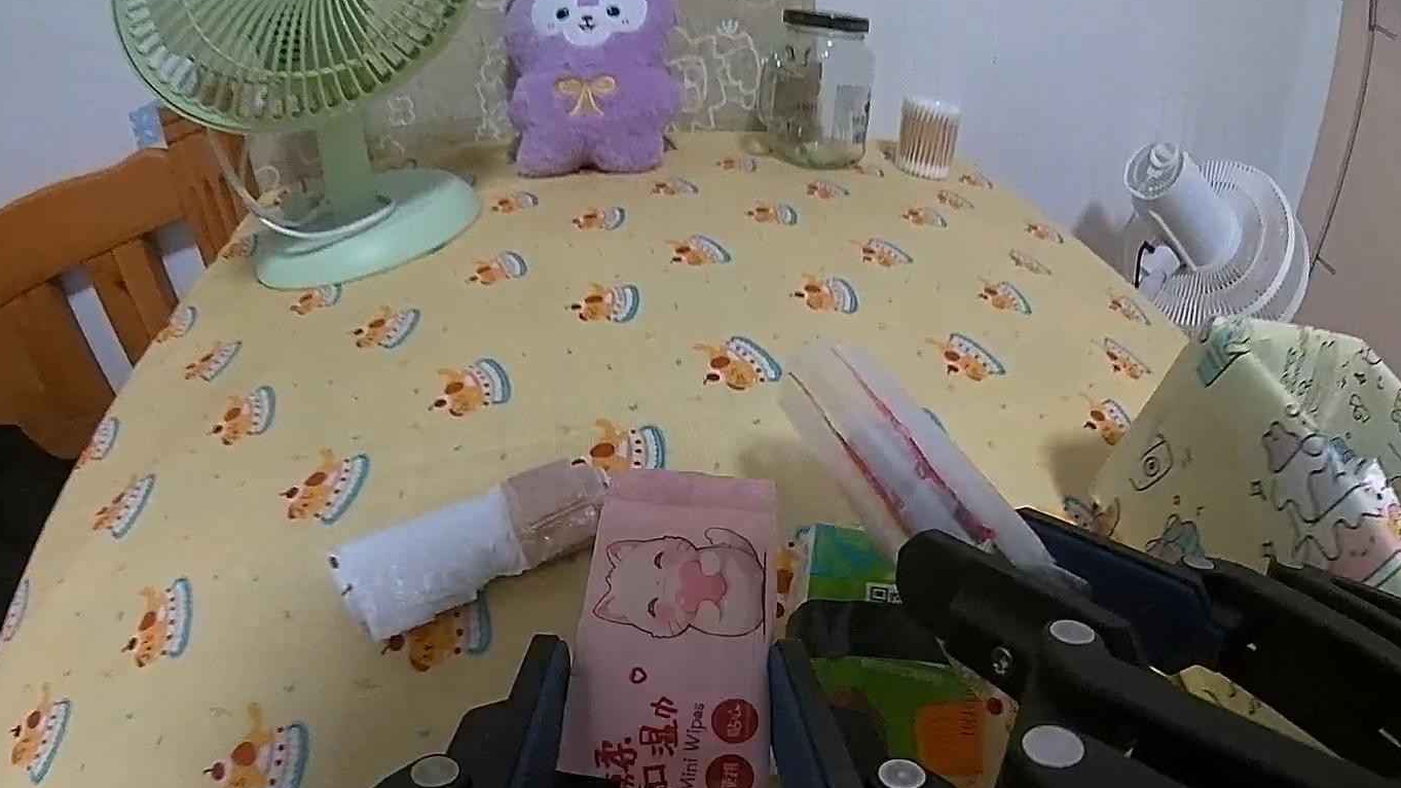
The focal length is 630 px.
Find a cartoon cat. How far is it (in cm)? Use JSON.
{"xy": [667, 585], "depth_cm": 12.8}
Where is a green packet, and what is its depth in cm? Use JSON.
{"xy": [936, 715], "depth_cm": 13.8}
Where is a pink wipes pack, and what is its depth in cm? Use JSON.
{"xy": [667, 692], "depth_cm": 11.4}
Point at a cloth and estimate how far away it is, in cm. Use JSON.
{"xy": [611, 320], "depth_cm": 30.1}
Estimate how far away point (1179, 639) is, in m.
0.083
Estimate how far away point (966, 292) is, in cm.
33.0
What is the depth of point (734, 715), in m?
0.111
